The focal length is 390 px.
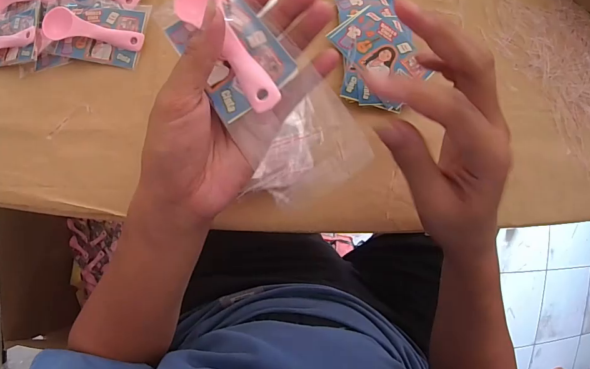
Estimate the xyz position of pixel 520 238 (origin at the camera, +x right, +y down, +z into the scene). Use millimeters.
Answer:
(867, 217, 1274)

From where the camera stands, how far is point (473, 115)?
186mm

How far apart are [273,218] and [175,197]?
0.119 m

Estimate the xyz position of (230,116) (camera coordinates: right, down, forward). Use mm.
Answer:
(-41, -43, 240)

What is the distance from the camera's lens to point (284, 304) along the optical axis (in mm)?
413

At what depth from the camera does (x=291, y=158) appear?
12.76 inches

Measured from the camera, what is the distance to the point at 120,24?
1.101 ft

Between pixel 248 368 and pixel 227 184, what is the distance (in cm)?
16.8

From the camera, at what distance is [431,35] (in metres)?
0.190

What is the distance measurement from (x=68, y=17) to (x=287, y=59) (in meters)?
0.249

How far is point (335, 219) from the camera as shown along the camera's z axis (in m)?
0.345

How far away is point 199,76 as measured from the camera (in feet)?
0.699

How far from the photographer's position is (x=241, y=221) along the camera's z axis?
339 mm

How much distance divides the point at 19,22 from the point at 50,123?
5.21 inches

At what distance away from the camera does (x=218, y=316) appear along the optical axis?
43.0cm

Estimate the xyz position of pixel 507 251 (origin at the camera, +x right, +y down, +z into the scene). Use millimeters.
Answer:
(795, 256, 1251)
